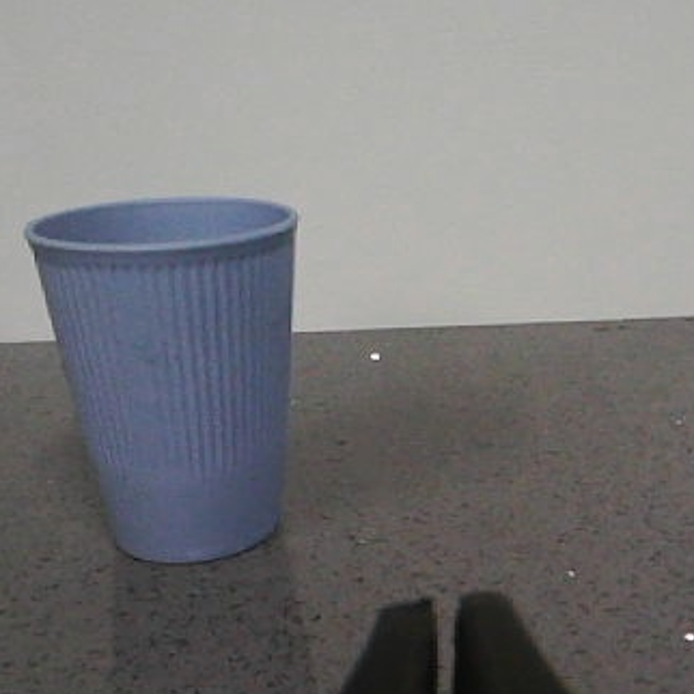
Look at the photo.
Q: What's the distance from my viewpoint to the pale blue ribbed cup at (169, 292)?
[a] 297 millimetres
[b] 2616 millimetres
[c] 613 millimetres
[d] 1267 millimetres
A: a
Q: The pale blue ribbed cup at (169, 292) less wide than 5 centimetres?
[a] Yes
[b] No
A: b
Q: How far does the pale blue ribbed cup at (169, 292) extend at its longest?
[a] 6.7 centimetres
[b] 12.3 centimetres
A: b
